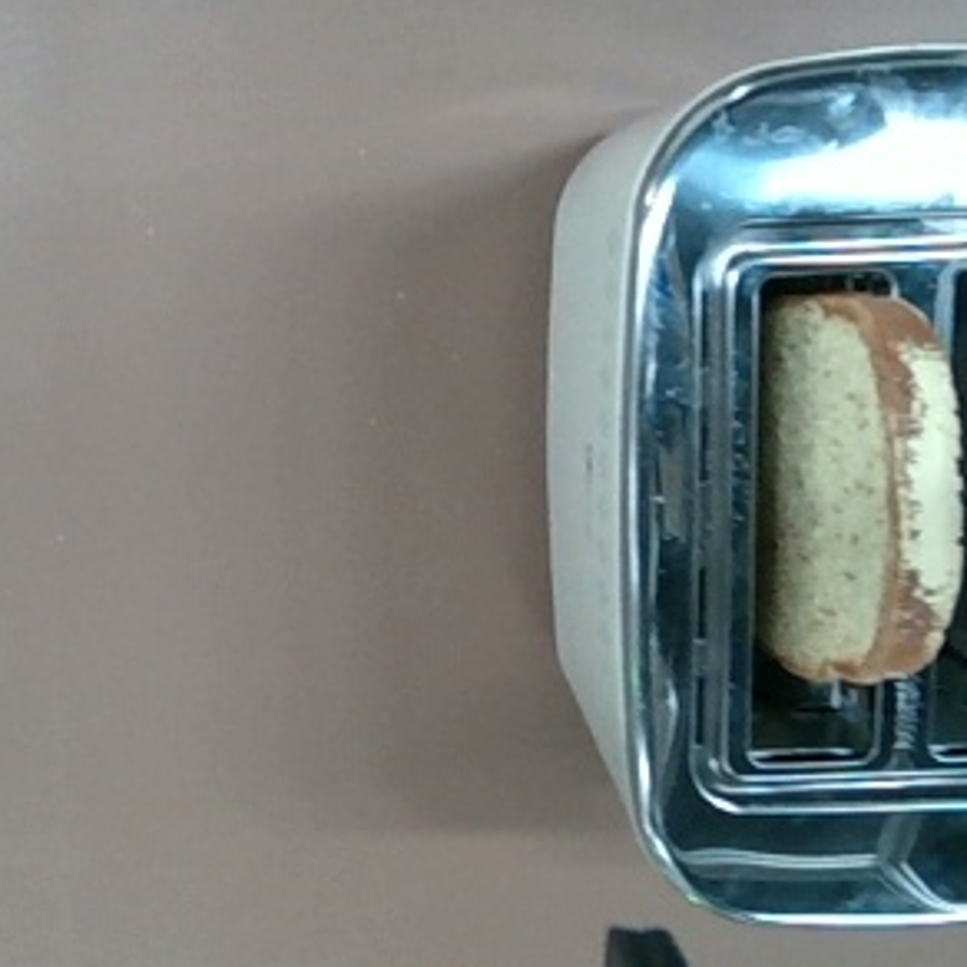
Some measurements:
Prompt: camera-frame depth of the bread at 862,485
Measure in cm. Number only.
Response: 33.0

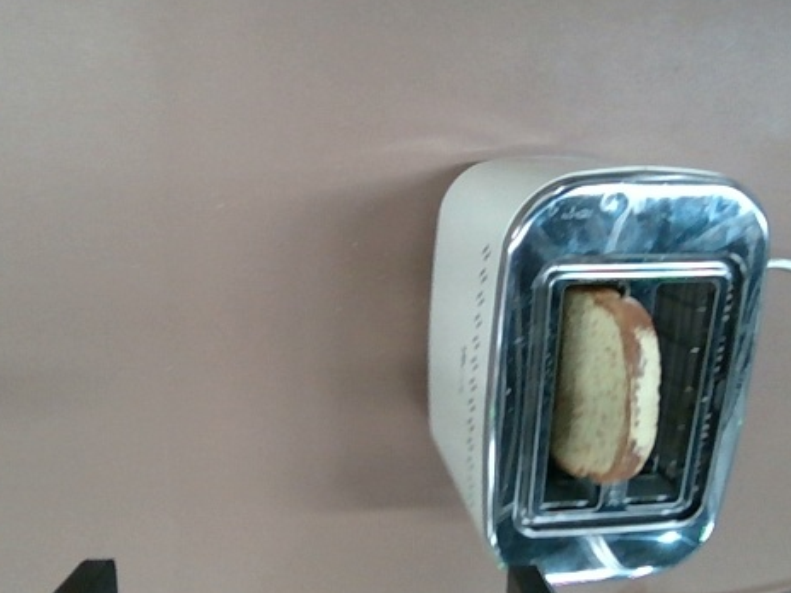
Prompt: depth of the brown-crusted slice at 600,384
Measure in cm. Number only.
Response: 35.3

